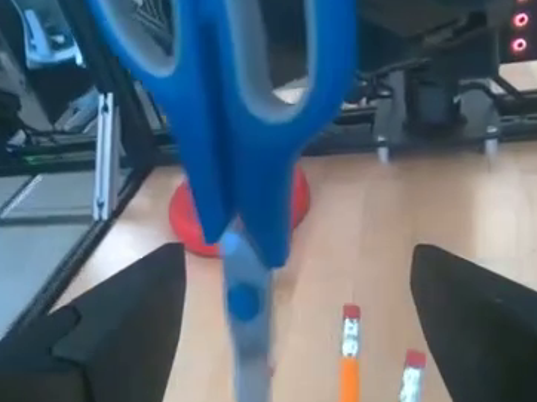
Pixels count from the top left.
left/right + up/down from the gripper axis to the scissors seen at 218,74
Left by 0.019 meters / up by 0.043 meters.
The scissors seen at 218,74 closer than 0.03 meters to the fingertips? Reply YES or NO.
NO.
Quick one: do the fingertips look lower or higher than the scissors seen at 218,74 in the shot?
Lower.
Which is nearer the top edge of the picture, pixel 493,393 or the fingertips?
The fingertips.
